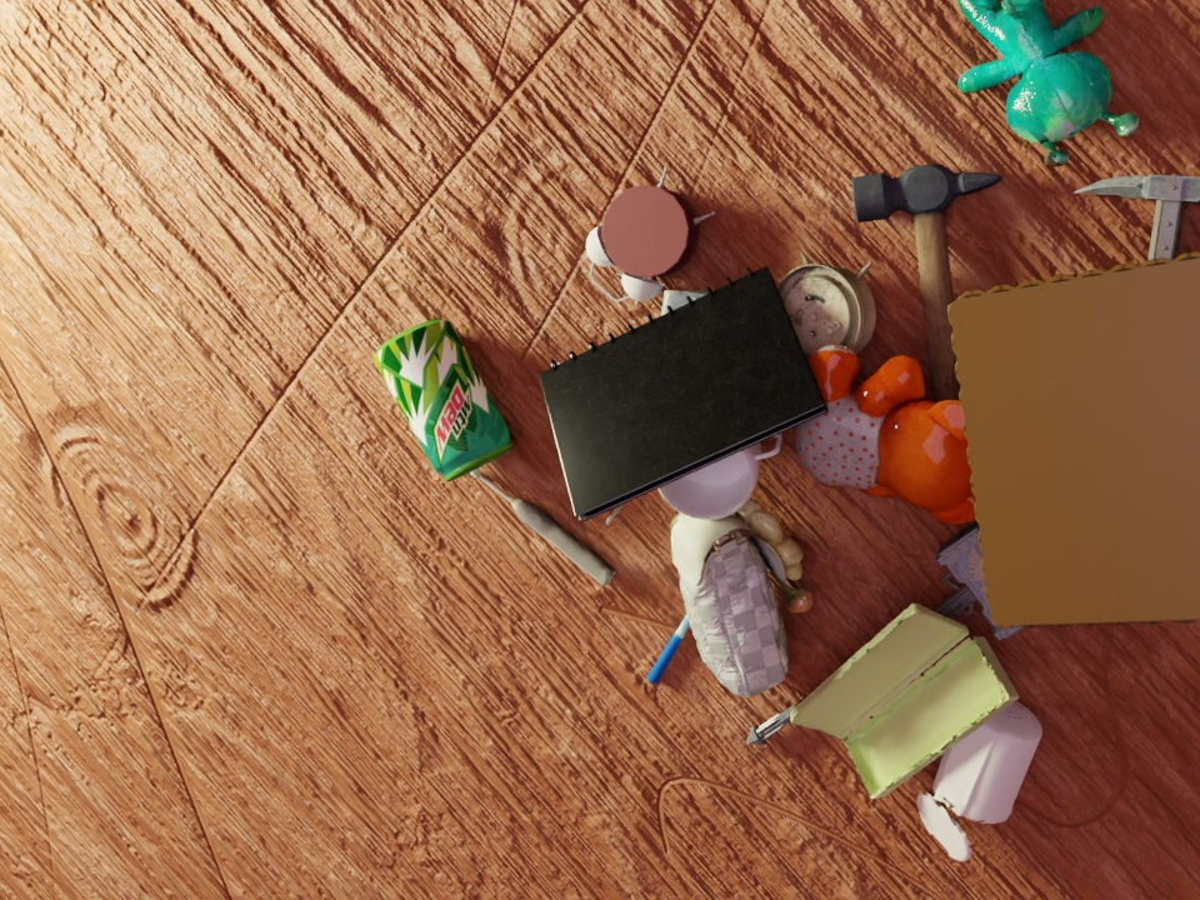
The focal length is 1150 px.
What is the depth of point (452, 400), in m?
1.085
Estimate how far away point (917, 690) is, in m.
1.018
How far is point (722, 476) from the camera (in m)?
0.997
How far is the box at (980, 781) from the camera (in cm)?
105.8
